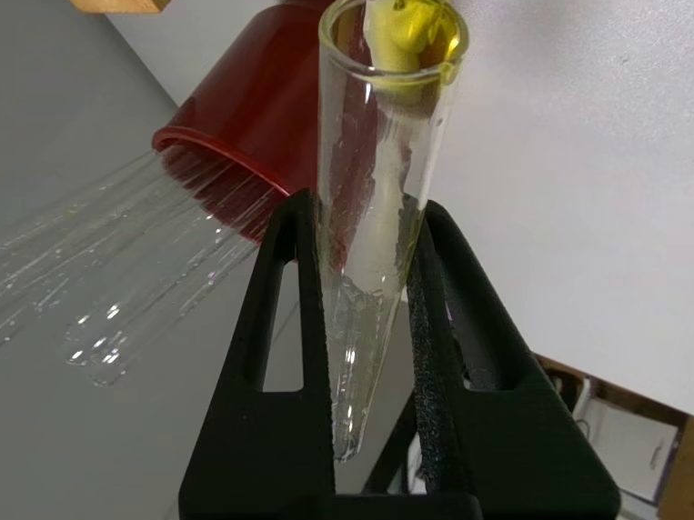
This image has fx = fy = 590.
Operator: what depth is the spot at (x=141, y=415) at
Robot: The range from the camera to the spot at (x=141, y=415) is 0.487 meters.
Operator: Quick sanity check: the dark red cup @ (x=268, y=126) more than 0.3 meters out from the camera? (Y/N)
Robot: N.
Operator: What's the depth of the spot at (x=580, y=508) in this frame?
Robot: In this image, the depth of the spot at (x=580, y=508) is roughly 0.069 meters.
